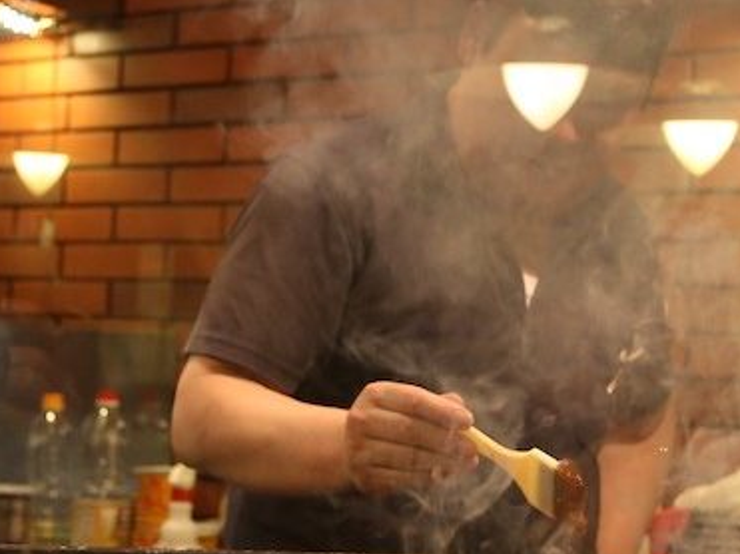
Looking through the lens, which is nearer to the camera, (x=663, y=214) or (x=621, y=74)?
(x=621, y=74)

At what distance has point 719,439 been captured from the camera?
2.39 meters

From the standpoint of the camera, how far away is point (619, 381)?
7.29 feet

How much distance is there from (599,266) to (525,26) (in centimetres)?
36

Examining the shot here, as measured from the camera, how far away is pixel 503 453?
4.73 feet

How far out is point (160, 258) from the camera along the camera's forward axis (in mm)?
3660

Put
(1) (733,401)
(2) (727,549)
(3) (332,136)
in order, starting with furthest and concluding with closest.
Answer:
(1) (733,401), (3) (332,136), (2) (727,549)

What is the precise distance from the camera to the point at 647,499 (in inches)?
86.9

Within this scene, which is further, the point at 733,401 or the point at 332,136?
the point at 733,401

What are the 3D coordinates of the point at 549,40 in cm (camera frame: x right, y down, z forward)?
(25, -33, 214)

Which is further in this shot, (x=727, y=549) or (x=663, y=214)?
(x=663, y=214)

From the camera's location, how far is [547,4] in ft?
7.08

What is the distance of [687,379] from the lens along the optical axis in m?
2.40

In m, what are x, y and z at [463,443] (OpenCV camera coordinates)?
(0.10, 0.17, 1.56)

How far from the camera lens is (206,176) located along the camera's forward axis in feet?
11.9

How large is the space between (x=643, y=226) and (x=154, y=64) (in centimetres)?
178

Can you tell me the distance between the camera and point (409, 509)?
1.87 meters

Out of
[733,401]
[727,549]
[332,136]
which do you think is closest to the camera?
[727,549]

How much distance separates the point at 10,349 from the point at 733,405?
1871mm

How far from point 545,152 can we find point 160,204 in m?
1.72

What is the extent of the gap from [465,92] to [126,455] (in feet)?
5.38

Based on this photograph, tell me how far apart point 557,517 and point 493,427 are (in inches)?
17.8

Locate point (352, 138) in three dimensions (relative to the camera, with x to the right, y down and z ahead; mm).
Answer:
(-25, -187, 2028)
